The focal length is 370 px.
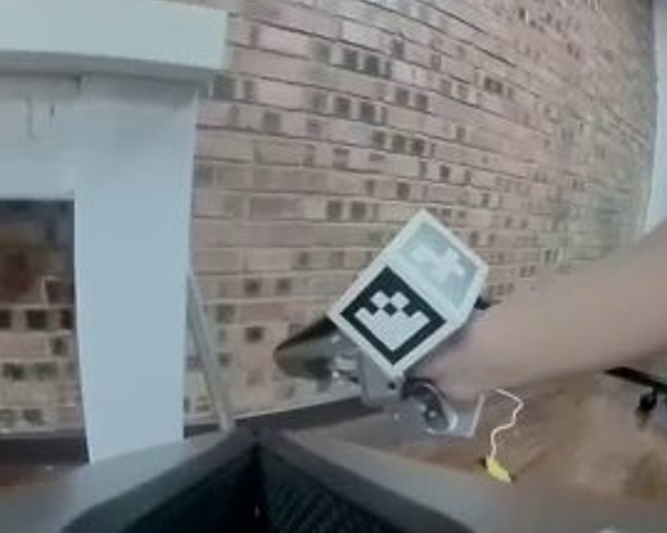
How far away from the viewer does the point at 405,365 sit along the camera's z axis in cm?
23.6

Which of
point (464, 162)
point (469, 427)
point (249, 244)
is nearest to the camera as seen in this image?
point (469, 427)

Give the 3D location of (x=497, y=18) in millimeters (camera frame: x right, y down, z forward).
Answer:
(562, -783, 1068)

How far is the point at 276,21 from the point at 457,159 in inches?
25.70

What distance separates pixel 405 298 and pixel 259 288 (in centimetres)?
66.3

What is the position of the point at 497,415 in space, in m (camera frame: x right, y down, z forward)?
(0.569, 0.503, 1.240)

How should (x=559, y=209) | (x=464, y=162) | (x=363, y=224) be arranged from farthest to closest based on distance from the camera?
(x=559, y=209)
(x=464, y=162)
(x=363, y=224)

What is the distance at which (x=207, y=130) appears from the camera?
69.4cm

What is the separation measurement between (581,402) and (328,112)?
1.45 metres

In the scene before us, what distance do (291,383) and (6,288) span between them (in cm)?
71.8

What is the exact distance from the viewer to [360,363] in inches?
11.14

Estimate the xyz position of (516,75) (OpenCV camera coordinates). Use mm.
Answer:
(646, -631, 1171)

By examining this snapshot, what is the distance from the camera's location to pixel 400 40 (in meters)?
0.89

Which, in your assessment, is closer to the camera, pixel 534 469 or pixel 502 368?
pixel 502 368

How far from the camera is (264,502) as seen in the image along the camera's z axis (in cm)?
9.9

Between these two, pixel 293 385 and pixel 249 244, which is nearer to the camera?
pixel 249 244

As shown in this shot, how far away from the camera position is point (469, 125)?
3.581 feet

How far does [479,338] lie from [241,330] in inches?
27.48

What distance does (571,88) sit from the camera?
1.39 meters

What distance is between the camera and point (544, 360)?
0.698 ft

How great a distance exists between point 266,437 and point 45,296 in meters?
0.73

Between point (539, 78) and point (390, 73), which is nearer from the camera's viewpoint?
point (390, 73)

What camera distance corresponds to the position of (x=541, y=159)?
4.431ft
